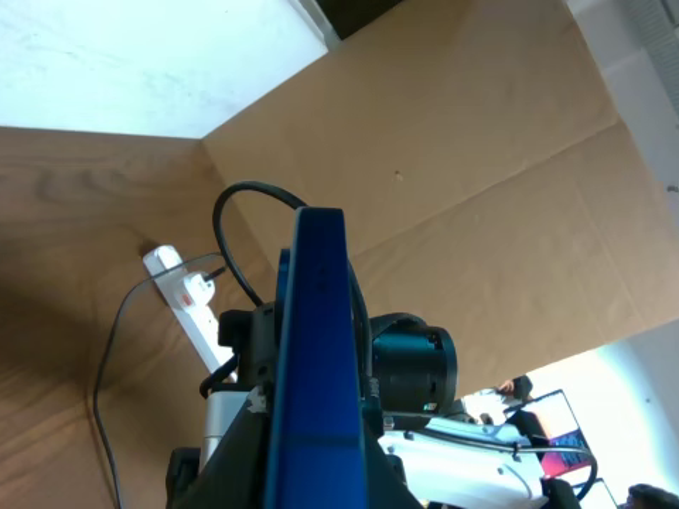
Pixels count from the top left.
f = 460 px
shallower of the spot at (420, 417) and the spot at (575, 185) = spot at (420, 417)
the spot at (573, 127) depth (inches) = 35.2
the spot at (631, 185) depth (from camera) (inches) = 35.4
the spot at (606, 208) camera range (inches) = 36.1
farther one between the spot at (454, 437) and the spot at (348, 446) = spot at (454, 437)
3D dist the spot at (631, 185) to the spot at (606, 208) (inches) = 2.3
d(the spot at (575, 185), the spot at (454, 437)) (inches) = 28.7
